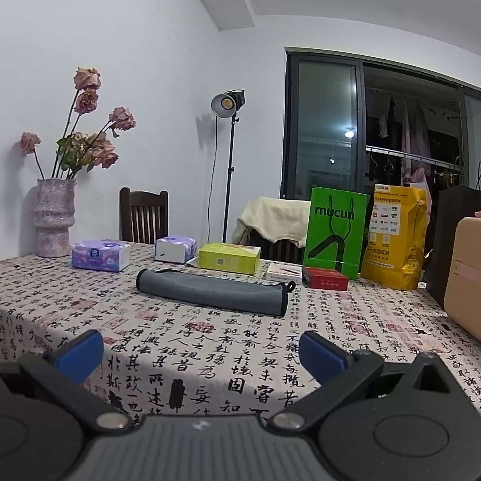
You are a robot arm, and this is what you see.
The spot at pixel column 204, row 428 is 15.0 centimeters above the table.
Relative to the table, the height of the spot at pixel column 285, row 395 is 0.0 centimeters.
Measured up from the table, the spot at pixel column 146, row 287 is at 1.5 centimeters.
